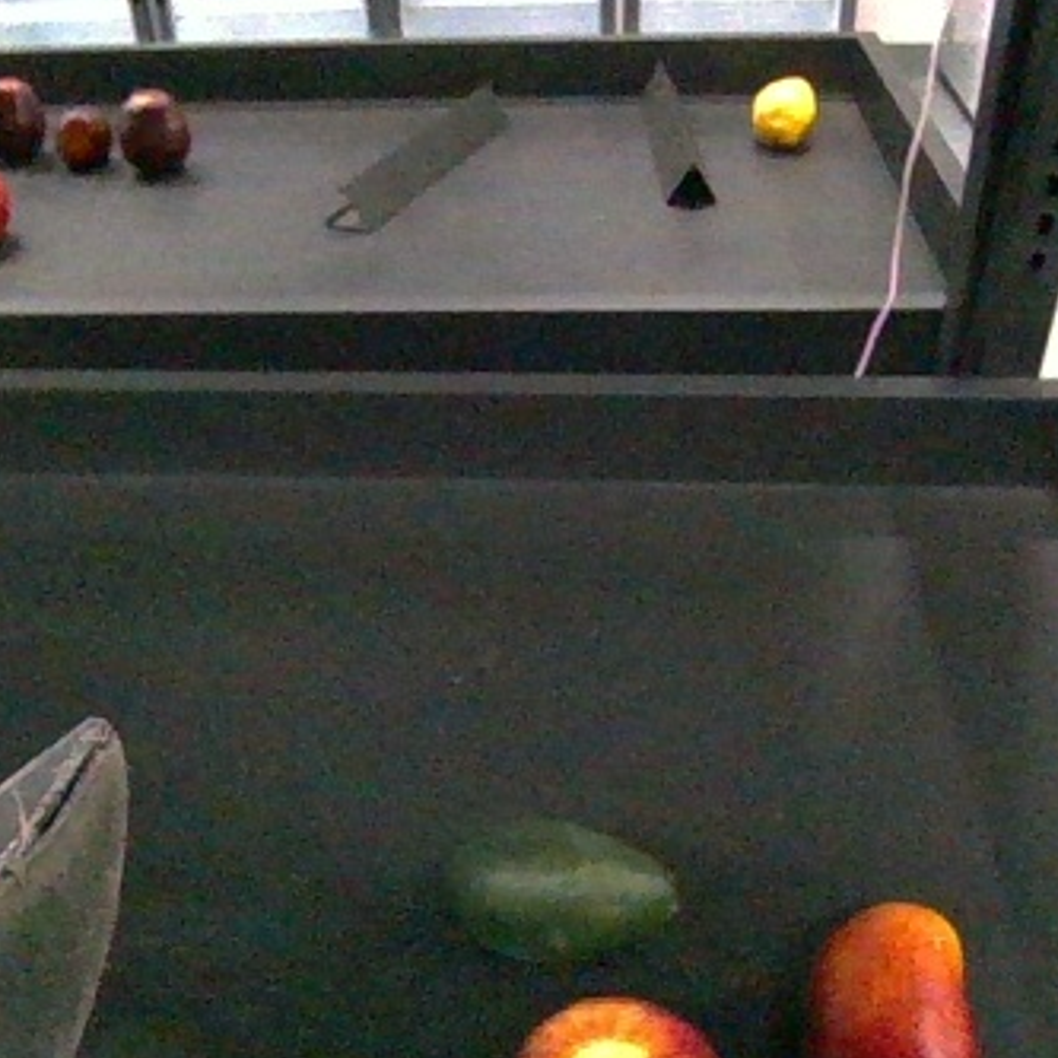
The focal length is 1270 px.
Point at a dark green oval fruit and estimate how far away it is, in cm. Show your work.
Location: (551, 891)
Edge pixels: (449, 891), (675, 891)
Apparent size = 675 - 449 = 226 px
Real size: about 9.6 cm
Distance = focal length * real size / apparent size = 1270 * 9.6 / 226 = 53.9 cm
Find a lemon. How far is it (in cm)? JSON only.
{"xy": [783, 109], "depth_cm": 138.1}
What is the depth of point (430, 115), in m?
1.529
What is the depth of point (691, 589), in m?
0.766
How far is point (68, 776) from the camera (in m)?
0.088
